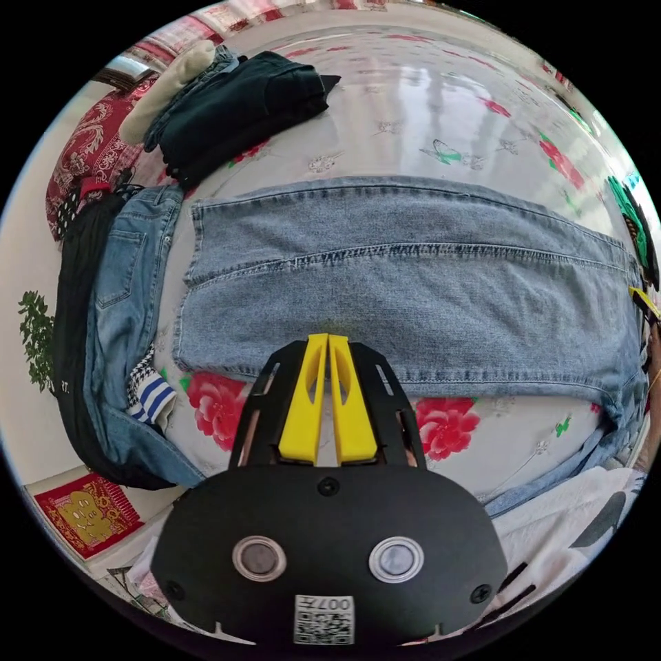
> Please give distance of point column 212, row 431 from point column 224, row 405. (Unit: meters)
0.05 metres.
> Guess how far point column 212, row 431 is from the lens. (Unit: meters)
0.22 metres.
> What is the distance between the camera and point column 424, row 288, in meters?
0.16 metres.
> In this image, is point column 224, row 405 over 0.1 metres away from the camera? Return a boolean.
True
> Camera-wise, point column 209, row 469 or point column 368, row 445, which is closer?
Point column 368, row 445.
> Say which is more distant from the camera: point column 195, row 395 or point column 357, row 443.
Point column 195, row 395.
